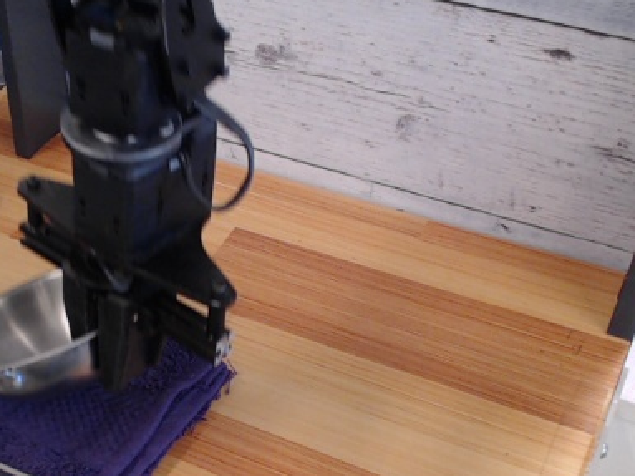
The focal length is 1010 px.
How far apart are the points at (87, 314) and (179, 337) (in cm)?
4.2
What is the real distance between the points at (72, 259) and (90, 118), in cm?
6.5
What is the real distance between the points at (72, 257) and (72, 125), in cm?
6.0
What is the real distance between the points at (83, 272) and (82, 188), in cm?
3.8
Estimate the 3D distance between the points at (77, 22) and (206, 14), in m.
0.040
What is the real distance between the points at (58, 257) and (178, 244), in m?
0.047
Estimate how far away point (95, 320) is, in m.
0.387
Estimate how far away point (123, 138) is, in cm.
32.1
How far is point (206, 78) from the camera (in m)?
0.327
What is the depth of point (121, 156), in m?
0.318
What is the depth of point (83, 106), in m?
0.321
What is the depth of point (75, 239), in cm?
37.5
